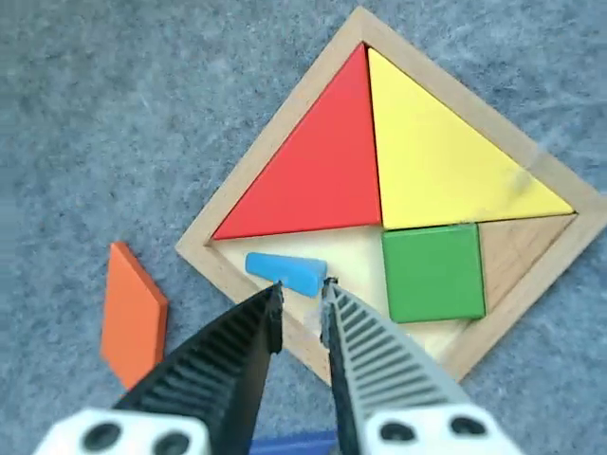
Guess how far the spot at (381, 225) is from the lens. Around 6.6 inches
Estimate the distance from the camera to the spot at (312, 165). Around 6.5 inches
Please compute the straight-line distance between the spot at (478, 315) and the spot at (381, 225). Around 1.9 inches
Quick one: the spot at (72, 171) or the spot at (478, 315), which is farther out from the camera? The spot at (72, 171)
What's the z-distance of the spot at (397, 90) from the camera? Around 6.3 inches
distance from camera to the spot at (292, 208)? Around 6.6 inches
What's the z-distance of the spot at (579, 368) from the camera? Around 6.5 inches
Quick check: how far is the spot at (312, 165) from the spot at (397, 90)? Around 1.6 inches
